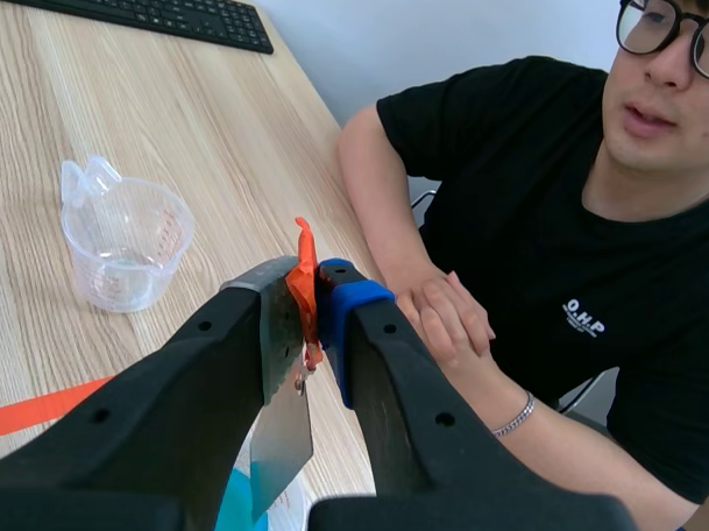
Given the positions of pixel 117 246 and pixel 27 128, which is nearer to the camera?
pixel 117 246

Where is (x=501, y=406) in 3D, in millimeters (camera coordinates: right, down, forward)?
(157, 151, 486)

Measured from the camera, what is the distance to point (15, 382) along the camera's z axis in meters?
0.329

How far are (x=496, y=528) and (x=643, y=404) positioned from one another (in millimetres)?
592

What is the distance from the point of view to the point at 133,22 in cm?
62.7

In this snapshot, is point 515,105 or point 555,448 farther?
point 515,105

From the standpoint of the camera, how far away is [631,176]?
18.98 inches

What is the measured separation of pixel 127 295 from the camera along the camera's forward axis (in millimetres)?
364

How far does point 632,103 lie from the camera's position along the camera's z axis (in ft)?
1.335

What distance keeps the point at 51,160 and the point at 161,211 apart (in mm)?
156

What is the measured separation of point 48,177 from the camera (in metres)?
0.437

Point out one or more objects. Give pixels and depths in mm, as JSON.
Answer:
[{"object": "empty cup", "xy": [121, 238], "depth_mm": 418}, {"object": "plate", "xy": [286, 519], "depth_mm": 338}, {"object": "blue liquid", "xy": [234, 514], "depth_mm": 321}]

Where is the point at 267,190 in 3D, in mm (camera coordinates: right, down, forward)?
(-110, -94, 573)

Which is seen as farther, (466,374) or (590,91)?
(590,91)

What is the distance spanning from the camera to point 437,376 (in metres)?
0.076

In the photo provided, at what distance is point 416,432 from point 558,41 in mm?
921

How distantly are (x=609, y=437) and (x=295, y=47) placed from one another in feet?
2.744

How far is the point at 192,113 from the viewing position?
0.589m
